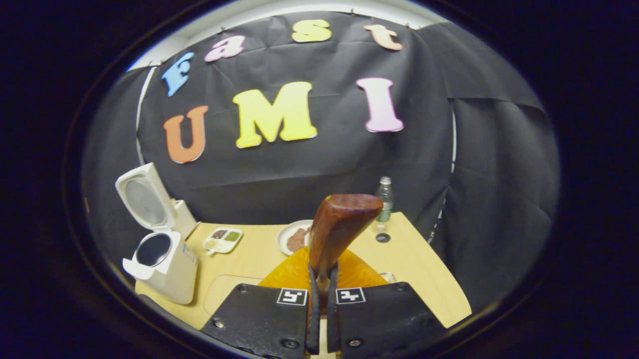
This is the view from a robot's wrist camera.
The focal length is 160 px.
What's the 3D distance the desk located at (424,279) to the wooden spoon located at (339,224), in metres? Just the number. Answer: 0.435
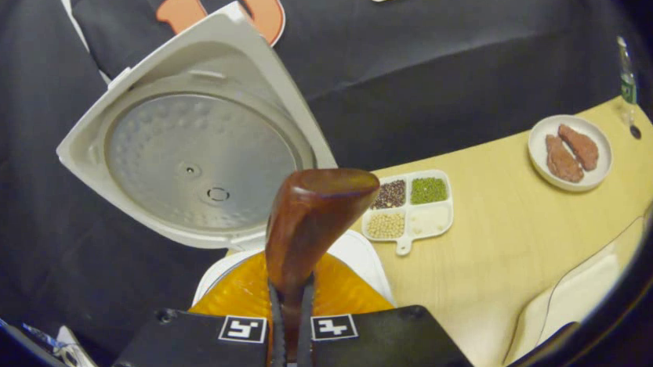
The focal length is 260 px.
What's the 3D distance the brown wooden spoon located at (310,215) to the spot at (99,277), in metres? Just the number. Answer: 0.918
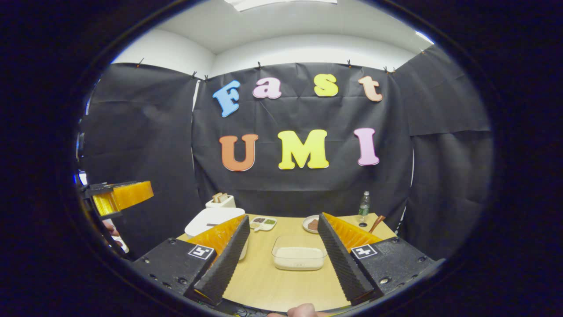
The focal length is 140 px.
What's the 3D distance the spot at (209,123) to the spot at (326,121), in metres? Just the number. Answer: 0.916
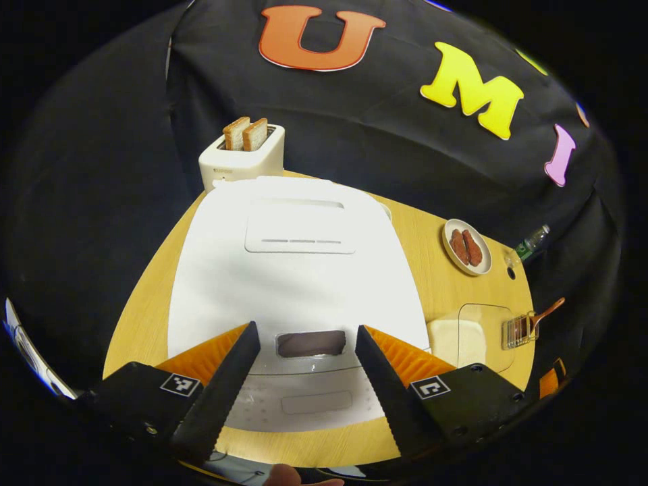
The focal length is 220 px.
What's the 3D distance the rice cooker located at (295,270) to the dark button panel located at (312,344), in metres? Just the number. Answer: 0.071
